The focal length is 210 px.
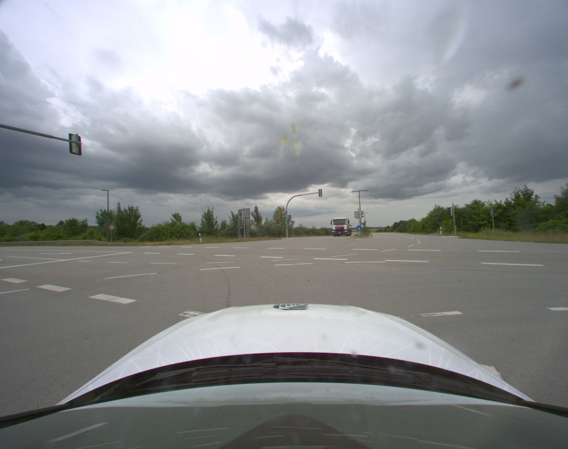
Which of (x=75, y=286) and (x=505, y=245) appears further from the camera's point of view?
(x=505, y=245)

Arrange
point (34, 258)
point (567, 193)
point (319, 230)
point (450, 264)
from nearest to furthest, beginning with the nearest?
point (450, 264)
point (34, 258)
point (567, 193)
point (319, 230)

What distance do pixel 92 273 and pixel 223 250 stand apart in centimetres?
712

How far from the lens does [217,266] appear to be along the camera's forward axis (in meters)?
8.34

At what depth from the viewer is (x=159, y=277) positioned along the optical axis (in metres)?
6.95

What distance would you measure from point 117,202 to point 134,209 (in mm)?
2419

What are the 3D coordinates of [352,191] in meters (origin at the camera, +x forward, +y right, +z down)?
(32.29, 9.79, -4.71)

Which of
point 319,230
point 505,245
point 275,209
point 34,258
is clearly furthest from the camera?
point 319,230

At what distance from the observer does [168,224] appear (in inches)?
1259

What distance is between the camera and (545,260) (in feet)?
23.8

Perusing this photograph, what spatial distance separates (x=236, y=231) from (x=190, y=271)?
27038 millimetres

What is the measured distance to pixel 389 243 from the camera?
15.7 meters

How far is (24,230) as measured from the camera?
158ft

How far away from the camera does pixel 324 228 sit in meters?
63.7

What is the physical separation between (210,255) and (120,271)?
4.30 meters

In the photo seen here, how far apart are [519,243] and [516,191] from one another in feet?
57.8

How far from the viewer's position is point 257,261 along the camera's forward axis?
941 cm

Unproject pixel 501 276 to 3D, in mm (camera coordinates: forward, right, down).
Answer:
(5455, 5468, 1343)

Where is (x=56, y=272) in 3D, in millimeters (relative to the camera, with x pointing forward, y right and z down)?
(8456, -9212, 1949)

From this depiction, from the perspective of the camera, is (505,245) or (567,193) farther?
(567,193)

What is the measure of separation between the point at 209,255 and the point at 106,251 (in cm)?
1165

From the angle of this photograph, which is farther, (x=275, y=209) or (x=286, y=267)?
(x=275, y=209)

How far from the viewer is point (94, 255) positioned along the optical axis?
15.2m
